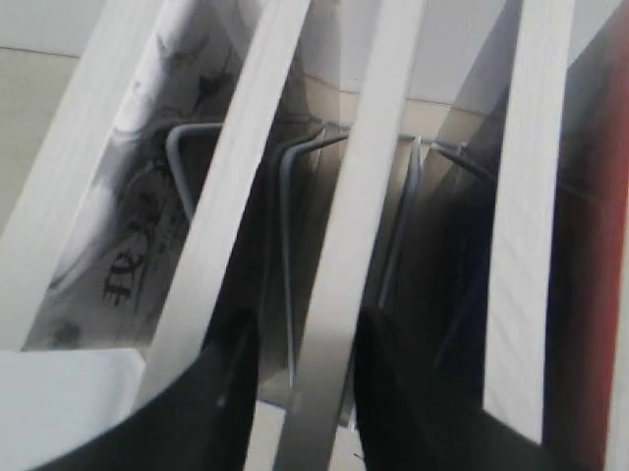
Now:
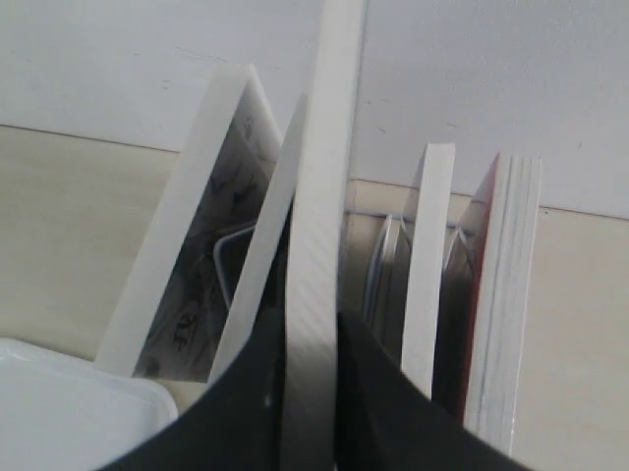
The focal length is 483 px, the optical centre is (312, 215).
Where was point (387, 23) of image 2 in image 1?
out of view
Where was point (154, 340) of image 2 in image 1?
[65, 291]
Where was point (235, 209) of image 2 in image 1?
[203, 102]
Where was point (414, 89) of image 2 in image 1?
out of view
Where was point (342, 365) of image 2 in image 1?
on the gripper
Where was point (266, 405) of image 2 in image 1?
on the gripper
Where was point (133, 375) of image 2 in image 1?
[27, 347]
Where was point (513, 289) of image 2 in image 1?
out of view
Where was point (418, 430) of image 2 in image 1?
on the gripper
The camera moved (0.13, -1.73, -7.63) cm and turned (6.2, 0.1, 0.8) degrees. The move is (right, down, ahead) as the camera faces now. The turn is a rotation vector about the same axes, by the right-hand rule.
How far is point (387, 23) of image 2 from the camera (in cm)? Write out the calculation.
In image 1: out of view, so can't triangulate
Depth by eye ≈ 25.5 cm
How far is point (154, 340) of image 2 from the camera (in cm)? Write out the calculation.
In image 1: (65, 291)
Lens distortion: small
With the camera's turn undone = (65, 291) rotated by (-6.2, -0.1, -0.8) degrees = (60, 349)
Shift in x = 60 - 154 = -94 px
Pixels from centre = 60 - 312 = -252 px
Depth = (focal length · move right - pixels from centre · move ahead) / shift = (483 · 0.13 - (-252) · (-7.63)) / (-94) = (62.79 - 1922.76) / (-94) = -1859.97 / (-94) = 19.8 cm
